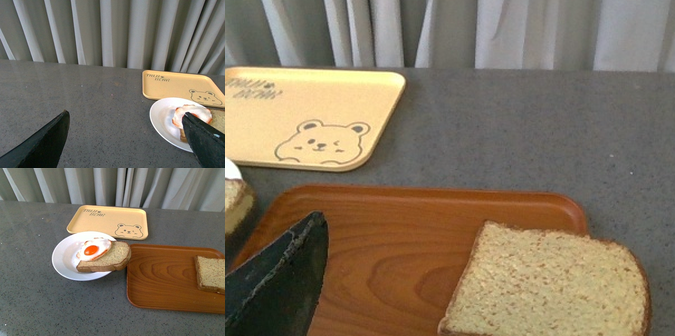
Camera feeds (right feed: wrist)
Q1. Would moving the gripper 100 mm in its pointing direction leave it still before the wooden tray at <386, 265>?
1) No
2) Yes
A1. 2

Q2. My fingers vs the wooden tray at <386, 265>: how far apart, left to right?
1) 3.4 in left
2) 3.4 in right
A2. 1

